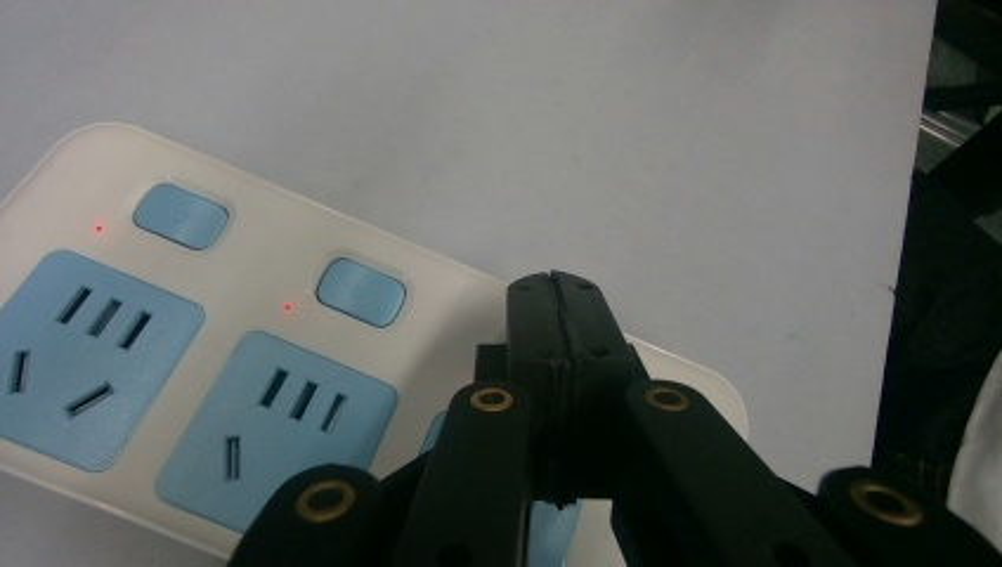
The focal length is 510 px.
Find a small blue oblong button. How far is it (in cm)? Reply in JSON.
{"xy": [360, 291], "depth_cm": 11.2}
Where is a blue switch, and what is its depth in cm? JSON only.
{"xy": [178, 216], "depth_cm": 11.1}
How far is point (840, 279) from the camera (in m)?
0.170
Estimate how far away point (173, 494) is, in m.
0.093
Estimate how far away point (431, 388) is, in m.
0.107
